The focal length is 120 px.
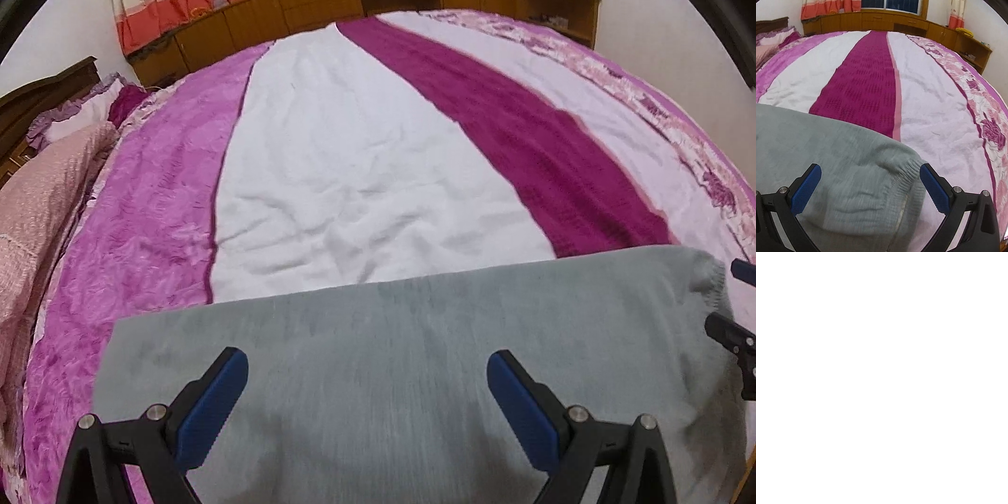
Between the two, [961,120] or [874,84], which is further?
[874,84]

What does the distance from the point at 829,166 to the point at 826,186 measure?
0.028 meters

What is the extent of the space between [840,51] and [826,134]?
0.454 metres

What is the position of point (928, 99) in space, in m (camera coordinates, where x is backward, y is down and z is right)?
(-0.252, -0.060, 0.108)

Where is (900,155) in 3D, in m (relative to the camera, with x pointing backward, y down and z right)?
(-0.146, 0.037, 0.024)

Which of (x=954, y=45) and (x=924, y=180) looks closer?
(x=924, y=180)

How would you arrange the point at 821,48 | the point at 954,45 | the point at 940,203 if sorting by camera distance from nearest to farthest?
the point at 940,203 < the point at 821,48 < the point at 954,45

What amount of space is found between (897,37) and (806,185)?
1111 millimetres

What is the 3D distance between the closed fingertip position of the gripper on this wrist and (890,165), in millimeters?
31

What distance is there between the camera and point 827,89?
0.822ft

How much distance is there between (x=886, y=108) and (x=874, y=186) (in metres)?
0.140

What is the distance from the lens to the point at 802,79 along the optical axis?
286mm

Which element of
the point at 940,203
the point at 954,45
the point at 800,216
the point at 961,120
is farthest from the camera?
the point at 954,45

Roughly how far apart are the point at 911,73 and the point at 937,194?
32.8 centimetres

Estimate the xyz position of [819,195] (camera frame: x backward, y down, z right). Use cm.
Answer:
(-11.7, 8.9, -7.8)

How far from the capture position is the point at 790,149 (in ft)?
0.479

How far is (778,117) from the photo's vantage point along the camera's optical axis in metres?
0.189

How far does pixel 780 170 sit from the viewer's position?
122mm

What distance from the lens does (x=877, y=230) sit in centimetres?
10.2

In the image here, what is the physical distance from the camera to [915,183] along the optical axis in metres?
0.133

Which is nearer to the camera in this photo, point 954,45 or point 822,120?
point 822,120

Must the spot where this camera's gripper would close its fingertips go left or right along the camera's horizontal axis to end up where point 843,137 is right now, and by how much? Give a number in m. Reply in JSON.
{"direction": "left", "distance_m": 0.045}

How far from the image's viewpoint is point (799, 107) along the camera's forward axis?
213mm

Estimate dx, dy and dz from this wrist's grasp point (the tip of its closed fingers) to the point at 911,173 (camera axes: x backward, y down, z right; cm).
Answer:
(-0.8, 1.7, 4.9)

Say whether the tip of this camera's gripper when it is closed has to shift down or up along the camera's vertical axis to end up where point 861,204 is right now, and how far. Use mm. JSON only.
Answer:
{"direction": "down", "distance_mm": 55}

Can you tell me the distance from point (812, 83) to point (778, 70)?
34.6cm

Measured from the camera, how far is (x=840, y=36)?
742 millimetres
